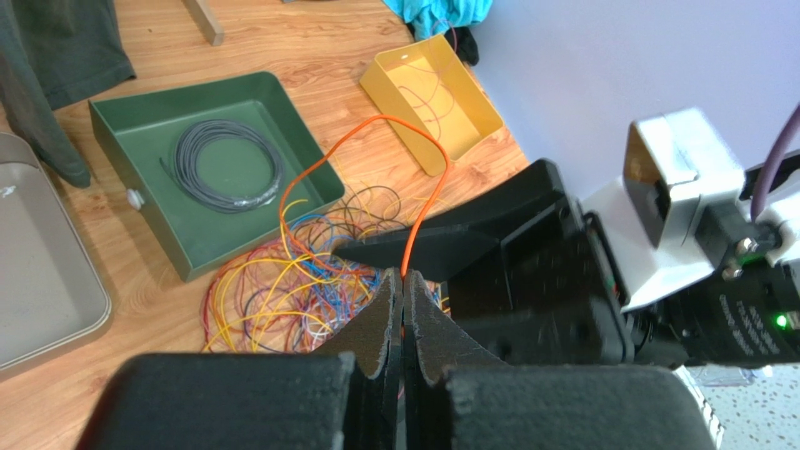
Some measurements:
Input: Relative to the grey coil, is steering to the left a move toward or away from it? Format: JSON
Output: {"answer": "toward"}
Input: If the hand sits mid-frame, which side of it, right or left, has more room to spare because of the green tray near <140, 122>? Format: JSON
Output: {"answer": "right"}
